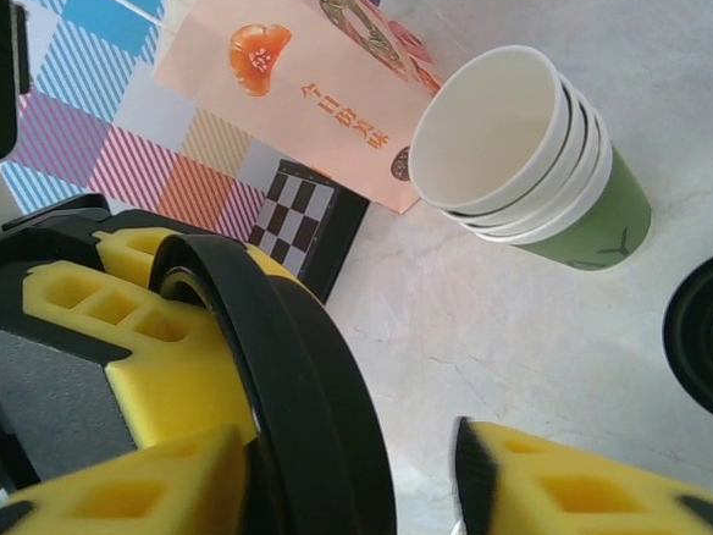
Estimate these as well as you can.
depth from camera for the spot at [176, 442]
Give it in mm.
80 mm
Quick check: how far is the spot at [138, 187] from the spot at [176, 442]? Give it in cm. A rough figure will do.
61 cm
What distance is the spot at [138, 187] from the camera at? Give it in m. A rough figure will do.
0.62 m
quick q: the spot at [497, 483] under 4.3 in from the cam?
yes
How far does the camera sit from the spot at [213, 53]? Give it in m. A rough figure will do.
0.34 m
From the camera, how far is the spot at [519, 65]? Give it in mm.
239 mm
